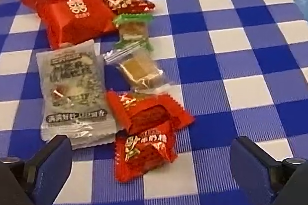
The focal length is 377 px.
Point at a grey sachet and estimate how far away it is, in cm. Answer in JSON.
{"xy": [74, 97], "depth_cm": 22.1}
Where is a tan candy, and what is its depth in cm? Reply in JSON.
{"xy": [136, 70], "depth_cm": 24.8}
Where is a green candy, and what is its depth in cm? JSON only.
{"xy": [134, 29], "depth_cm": 28.1}
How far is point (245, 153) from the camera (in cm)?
10.8
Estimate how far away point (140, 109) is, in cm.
20.9
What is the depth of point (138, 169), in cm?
19.6
